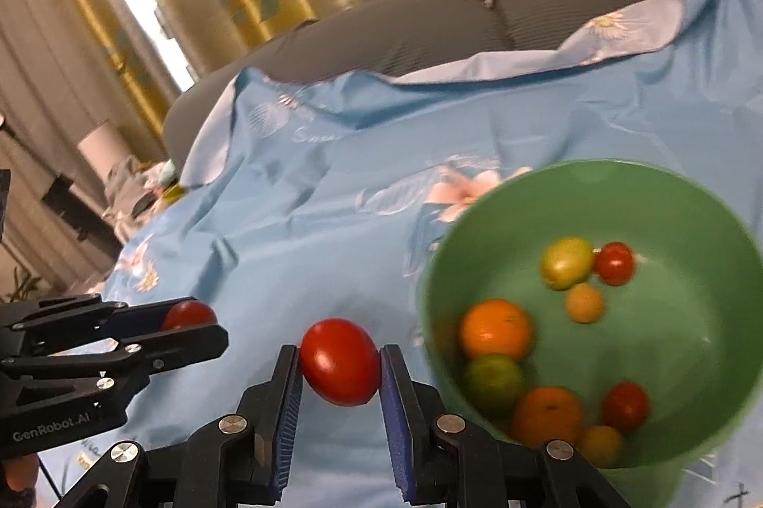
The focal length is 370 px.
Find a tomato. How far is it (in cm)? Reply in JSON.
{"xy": [340, 358], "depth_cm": 10.8}
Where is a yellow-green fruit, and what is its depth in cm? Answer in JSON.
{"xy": [567, 259], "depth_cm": 21.5}
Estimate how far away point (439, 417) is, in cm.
8.0
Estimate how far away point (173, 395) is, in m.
0.32
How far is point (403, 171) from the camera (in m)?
0.43
